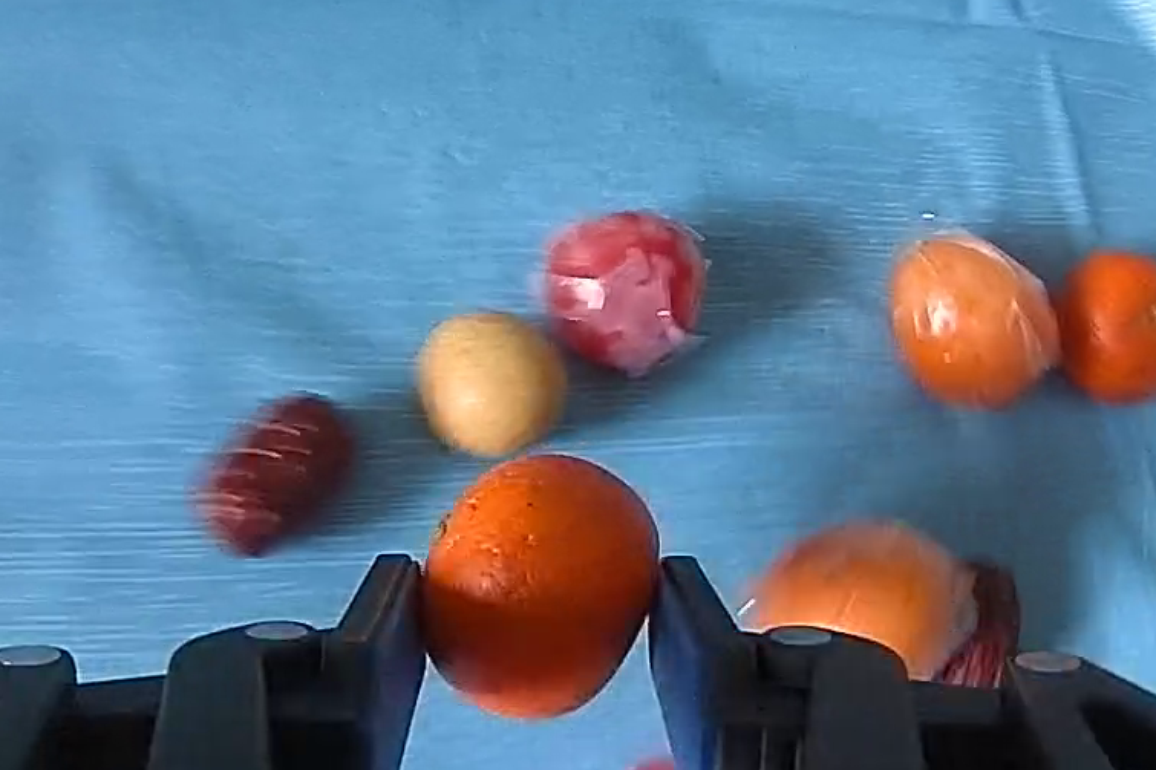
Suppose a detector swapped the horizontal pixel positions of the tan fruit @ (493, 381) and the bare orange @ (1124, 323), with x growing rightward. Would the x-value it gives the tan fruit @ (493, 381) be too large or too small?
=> too large
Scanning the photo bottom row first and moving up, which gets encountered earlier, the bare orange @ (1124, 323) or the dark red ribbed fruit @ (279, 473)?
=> the dark red ribbed fruit
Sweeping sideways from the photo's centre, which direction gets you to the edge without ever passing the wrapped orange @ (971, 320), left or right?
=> left
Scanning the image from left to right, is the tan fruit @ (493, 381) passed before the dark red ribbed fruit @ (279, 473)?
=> no
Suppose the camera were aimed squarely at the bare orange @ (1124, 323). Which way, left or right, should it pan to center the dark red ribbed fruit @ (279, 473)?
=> left
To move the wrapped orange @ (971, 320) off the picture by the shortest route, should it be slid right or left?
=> right
